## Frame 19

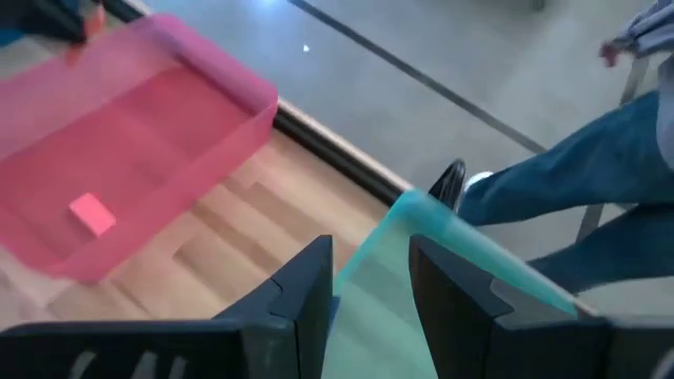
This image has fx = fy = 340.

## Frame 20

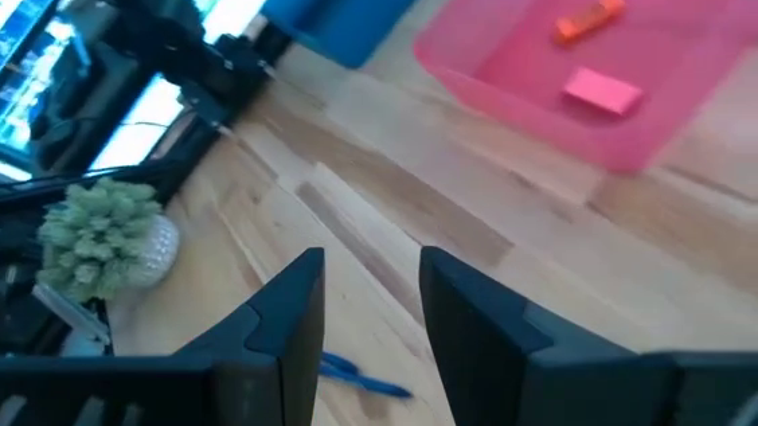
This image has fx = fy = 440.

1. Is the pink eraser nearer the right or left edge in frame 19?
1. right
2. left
2
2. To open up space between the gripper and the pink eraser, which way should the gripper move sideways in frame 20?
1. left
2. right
1
